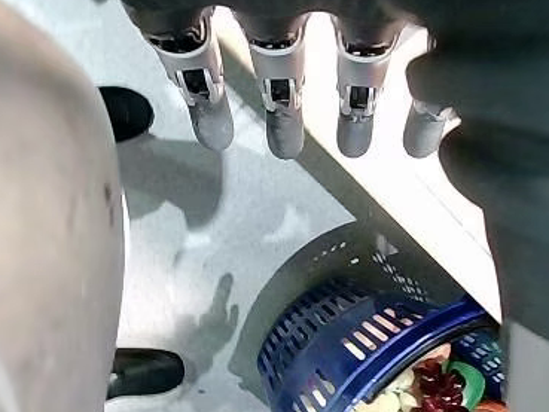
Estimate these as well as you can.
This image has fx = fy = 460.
<question>camera distance: the spot at pixel (29, 226) less than the spot at pixel (191, 365)? Return a boolean.</question>
<answer>true</answer>
<question>Quick sanity check: the spot at pixel (527, 336) more than 5 centimetres out from the camera? Return a boolean.</question>
<answer>true</answer>
<question>What is the distance between the camera and the spot at pixel (250, 162)?</question>
<answer>Its depth is about 69.8 centimetres.</answer>
<question>Depth reading at the spot at pixel (310, 280)?</question>
<answer>The depth is 75.6 centimetres.</answer>
<question>Please tell me the depth of the spot at pixel (104, 12) as seen from the camera.</question>
<answer>Depth: 63.6 centimetres.</answer>
